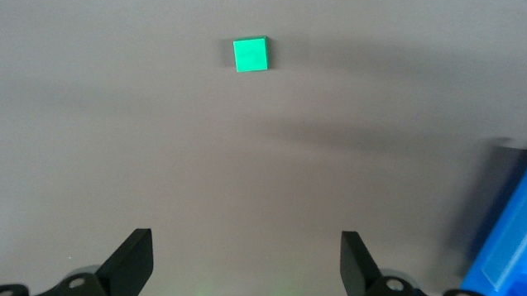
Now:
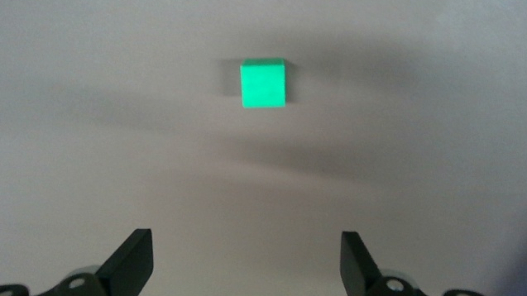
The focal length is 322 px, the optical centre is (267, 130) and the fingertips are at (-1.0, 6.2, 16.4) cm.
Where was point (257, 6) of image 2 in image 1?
out of view
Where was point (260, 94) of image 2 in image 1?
[248, 61]
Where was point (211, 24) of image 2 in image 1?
[210, 13]
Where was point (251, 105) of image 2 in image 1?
[243, 69]
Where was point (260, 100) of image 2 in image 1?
[248, 65]
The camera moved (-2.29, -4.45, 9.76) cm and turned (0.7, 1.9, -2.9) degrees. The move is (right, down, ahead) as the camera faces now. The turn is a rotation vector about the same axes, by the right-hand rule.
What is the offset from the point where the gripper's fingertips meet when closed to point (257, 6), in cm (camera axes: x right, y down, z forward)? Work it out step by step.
Same point in image 1: out of view, so can't triangulate
Depth by eye ≈ 26.8 cm
Right of the camera = (x − centre x) × depth / focal length = (257 − 267) × 26.8 / 322 = -0.8 cm
Down from the camera = (y − centre y) × depth / focal length = (6 − 130) × 26.8 / 322 = -10.3 cm
Offset = (right, down, depth) − fingertips = (-0.8, -10.3, 26.8) − (-1.0, 6.2, 16.4) = (0.2, -16.5, 10.4) cm
If I closed now, would that point be between the fingertips? no
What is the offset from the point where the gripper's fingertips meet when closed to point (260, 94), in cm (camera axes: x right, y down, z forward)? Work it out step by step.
Same point in image 1: (248, 61)
Lens distortion: small
Without the rotation = (248, 61) rotated by (-0.7, -1.9, 2.9) degrees = (241, 64)
Disparity in y = 64 − 94 = -30 px
Pixels from centre = 64 − 130 = -66 px
Depth = (focal length × move down − pixels from centre × move ahead) / disparity = (322 × (-4.45) − (-66) × 9.76) / (-30) = (-1432.9 − (-644.16)) / (-30) = -788.74 / (-30) = 26.3 cm
Right of the camera = (x − centre x) × depth / focal length = (260 − 267) × 26.3 / 322 = -0.6 cm
Down from the camera = (y − centre y) × depth / focal length = (94 − 130) × 26.3 / 322 = -2.9 cm
Offset = (right, down, depth) − fingertips = (-0.6, -2.9, 26.3) − (-1.0, 6.2, 16.4) = (0.4, -9.1, 9.9) cm
If I closed now, would that point be between the fingertips? no
